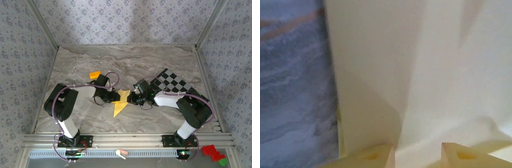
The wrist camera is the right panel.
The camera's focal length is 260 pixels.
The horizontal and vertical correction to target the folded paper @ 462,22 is 16 millimeters right and 44 millimeters up.
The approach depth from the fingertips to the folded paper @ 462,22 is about 22 millimeters.
